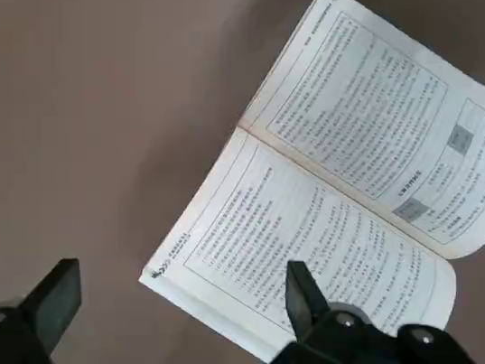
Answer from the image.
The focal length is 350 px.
How far in front of the tool tip does the book at 347,192 sit along the gripper's axis, ignoring sideways offset? A rough figure will do. Answer in a sentence.
=> Projected onto the approach axis, the distance from the fingertips to the book at 347,192 comes to 16 cm.
Which side of the fingers is the book at 347,192 on, and how far over? A rough figure will do. Answer in a sentence.
=> Measured left/right from the fingertips, the book at 347,192 sits 14 cm right.
